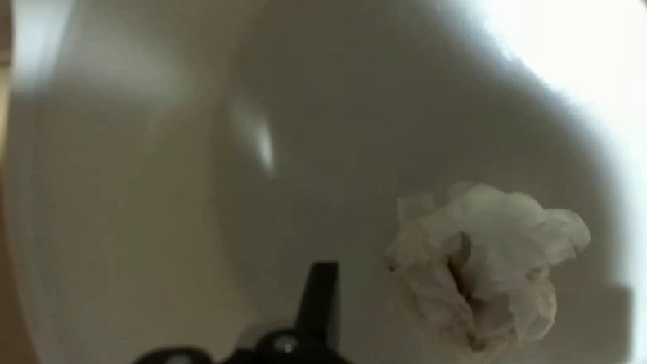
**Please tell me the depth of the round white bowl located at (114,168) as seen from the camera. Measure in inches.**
Approximately 5.9 in.

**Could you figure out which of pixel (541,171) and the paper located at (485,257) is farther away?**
Looks like pixel (541,171).

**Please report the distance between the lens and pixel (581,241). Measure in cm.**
I'd say 16.5 cm.

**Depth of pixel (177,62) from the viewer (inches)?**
Pixel (177,62) sits about 6.8 in away.

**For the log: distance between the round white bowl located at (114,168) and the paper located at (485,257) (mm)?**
My estimate is 98 mm.

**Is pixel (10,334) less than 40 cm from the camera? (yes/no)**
Yes

